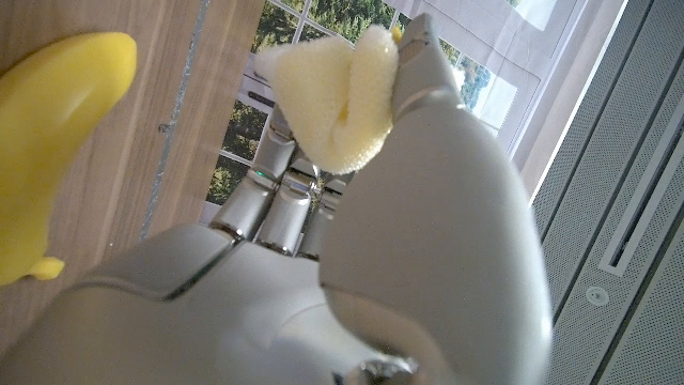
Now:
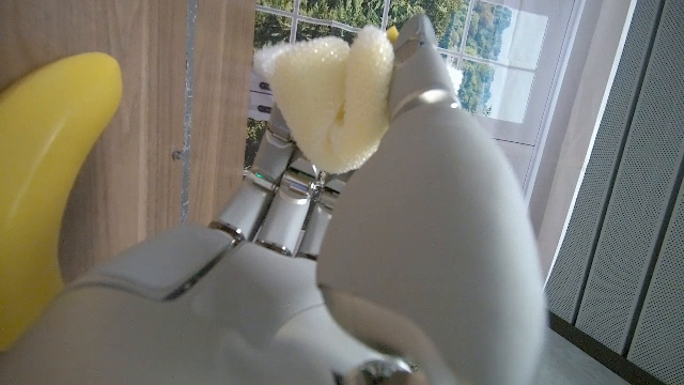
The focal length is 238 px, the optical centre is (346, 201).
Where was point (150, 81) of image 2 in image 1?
[155, 57]
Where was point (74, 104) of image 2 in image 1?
[96, 81]
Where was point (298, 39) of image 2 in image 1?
[302, 39]
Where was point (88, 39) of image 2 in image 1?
[111, 14]
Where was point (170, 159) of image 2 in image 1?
[156, 131]
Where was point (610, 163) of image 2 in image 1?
[544, 220]
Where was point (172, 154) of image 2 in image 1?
[159, 126]
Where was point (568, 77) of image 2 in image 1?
[523, 143]
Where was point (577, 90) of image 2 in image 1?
[528, 155]
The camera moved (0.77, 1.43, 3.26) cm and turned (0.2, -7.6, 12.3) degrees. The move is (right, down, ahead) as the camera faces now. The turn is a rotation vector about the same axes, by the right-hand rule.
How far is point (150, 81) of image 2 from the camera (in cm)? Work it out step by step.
Match in image 1: (155, 57)
Lens distortion: small, but non-square pixels can throw off triangulation
Depth ≈ 22.5 cm
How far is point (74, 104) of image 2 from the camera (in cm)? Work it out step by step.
Match in image 1: (96, 81)
Lens distortion: small, but non-square pixels can throw off triangulation
Depth ≈ 12.8 cm
